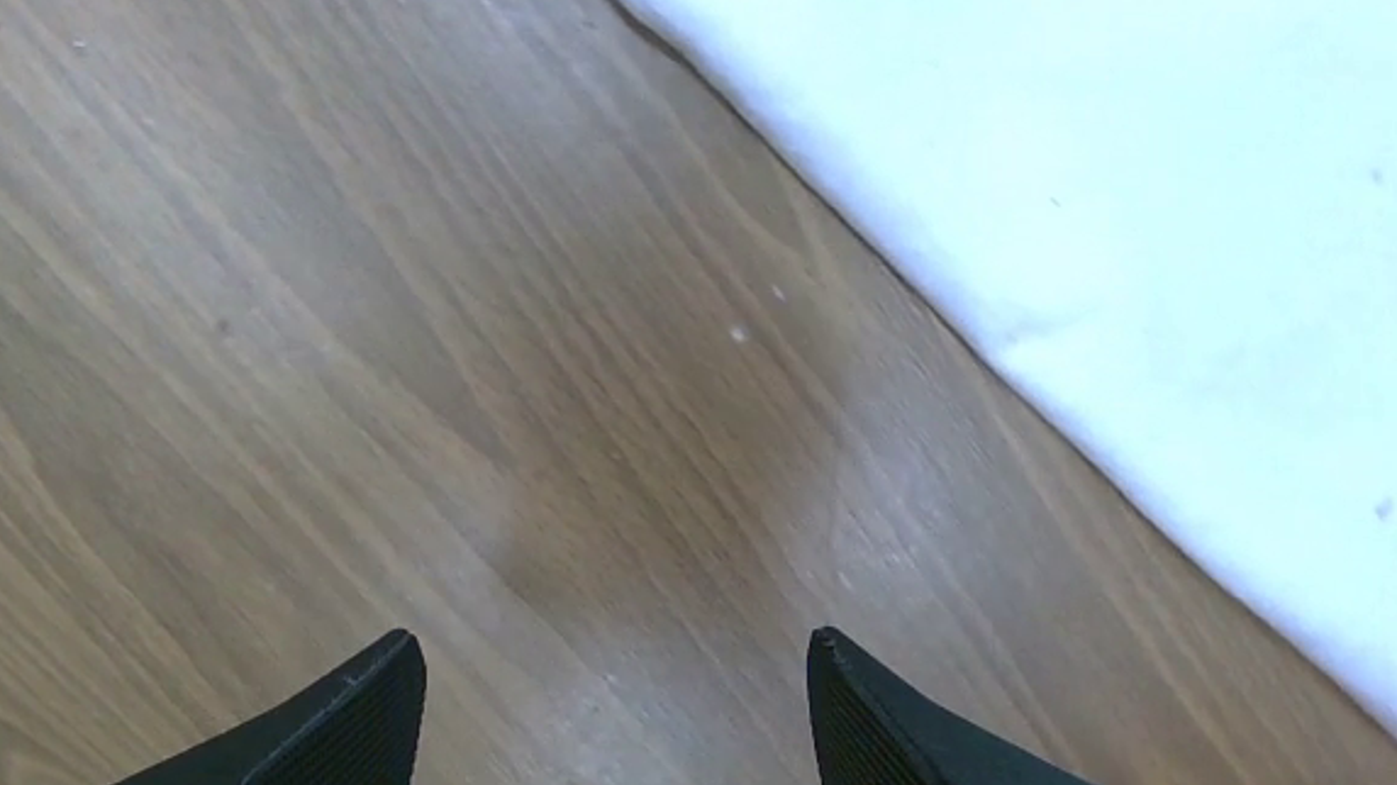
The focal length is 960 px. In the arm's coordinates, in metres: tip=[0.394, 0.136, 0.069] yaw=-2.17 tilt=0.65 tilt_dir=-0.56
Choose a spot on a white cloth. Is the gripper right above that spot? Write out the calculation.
White cloth: at (1132, 152)
Spot straight below the gripper: (624, 563)
Gap right in the picture ~ 0.095 m
Gap up in the picture ~ 0.079 m
Picture right, in the arm's axes = (cos(yaw), sin(yaw)) = (cos(-2.17), sin(-2.17)) = (-0.564, -0.826)
Picture up, in the arm's axes = (-sin(yaw), cos(yaw)) = (0.826, -0.564)
Move = gap right * picture right + gap up * picture up = 0.095 * (-0.564, -0.826) + 0.079 * (0.826, -0.564) = (0.012, -0.123) m
New position = tip + move = (0.394, 0.136) + (0.012, -0.123) = (0.406, 0.013) m
Length of the move = sqrt(0.012**2 + (-0.123)**2) = 0.124 m
Lined up (within 0.02 m)? 0.124 >= 0.02, so no
